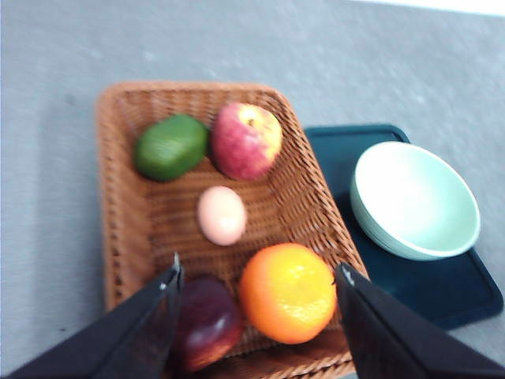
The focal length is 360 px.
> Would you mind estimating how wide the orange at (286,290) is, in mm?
76 millimeters or so.
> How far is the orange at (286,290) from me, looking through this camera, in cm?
It's 26.9 centimeters away.
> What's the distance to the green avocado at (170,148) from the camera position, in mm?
Its depth is about 328 millimeters.
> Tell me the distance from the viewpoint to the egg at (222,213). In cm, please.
Depth: 31.8 centimeters.
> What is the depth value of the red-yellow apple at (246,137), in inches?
13.2 inches.
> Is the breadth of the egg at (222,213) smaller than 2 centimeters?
Nope.
